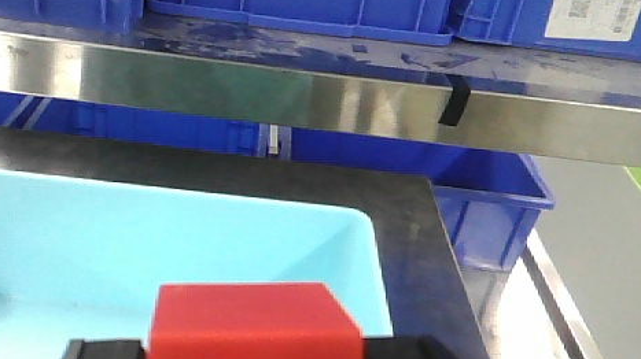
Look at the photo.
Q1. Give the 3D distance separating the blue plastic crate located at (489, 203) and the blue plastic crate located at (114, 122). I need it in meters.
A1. 0.681 m

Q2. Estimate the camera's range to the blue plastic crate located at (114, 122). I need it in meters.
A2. 1.255 m

